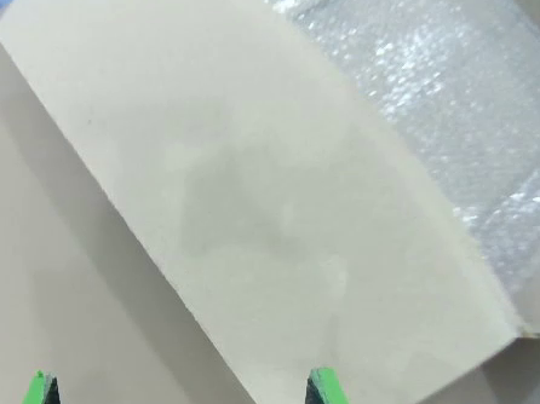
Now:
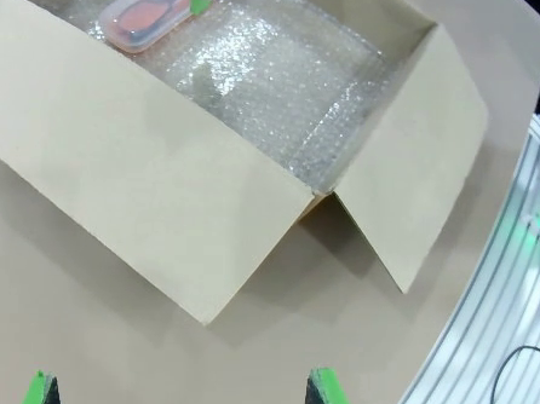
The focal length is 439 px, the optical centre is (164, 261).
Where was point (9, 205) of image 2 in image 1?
[64, 192]
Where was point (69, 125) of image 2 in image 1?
[166, 99]
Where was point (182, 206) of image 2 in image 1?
[320, 284]
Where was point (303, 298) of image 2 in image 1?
out of view
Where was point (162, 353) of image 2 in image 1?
out of view
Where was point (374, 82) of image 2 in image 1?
out of view
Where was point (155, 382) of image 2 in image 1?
out of view
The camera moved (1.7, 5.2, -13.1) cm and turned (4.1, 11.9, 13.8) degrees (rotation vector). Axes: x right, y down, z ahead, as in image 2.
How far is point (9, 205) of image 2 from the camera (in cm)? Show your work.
Same point in image 1: (64, 192)
Lens distortion: too large to triangulate
Depth by eye ~ 39.8 cm
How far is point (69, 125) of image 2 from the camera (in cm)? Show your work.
Same point in image 1: (166, 99)
Lens distortion: too large to triangulate
Depth by eye ~ 33.4 cm
